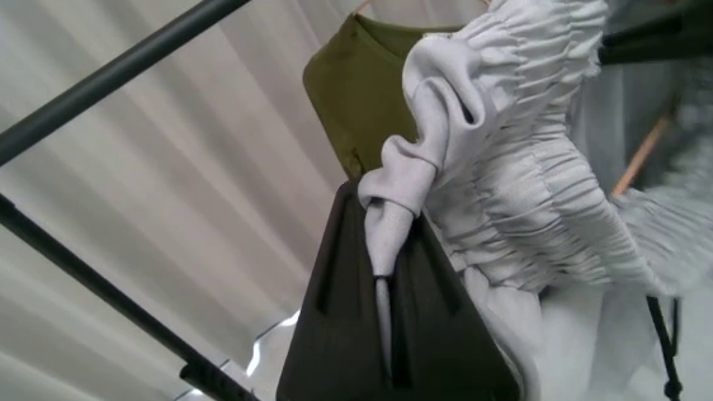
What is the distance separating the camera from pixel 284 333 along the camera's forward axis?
1.603 metres

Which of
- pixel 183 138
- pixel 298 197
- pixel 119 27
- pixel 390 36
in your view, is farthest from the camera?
pixel 298 197

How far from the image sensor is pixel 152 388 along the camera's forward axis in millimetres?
1501

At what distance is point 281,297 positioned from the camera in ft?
5.154

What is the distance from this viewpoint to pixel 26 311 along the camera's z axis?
117.5 cm

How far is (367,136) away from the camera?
0.691 meters

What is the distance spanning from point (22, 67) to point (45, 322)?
776 mm

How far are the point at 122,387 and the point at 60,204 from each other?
73.6cm

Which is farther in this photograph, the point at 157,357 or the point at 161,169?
the point at 157,357

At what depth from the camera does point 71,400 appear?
4.243 ft

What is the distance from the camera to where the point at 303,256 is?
151.8 cm

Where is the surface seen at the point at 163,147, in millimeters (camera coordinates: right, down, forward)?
(-544, -148, 1131)

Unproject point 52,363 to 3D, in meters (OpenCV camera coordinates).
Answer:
(-0.952, 0.512, 1.229)

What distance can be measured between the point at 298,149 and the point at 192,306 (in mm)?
654

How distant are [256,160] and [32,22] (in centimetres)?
63.8

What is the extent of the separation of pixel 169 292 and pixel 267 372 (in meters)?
0.484

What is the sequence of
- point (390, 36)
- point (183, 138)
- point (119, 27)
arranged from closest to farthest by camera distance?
1. point (390, 36)
2. point (119, 27)
3. point (183, 138)

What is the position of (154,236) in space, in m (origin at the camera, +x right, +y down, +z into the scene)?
(-0.628, 0.113, 1.245)

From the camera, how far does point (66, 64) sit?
3.118 feet

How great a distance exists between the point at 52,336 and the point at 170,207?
56.7cm

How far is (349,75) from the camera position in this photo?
620mm

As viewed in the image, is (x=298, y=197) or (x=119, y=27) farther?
(x=298, y=197)

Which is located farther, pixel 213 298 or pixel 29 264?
pixel 213 298
